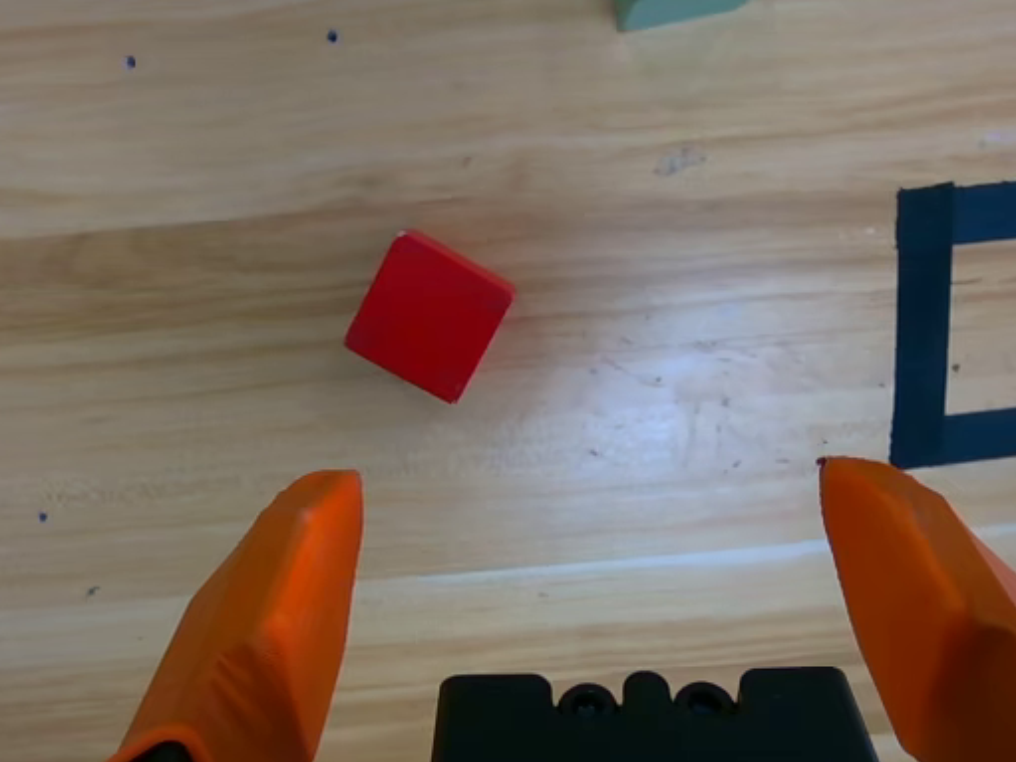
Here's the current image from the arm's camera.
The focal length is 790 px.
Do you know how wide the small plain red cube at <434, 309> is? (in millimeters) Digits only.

39

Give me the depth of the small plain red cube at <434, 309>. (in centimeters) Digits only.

24.1

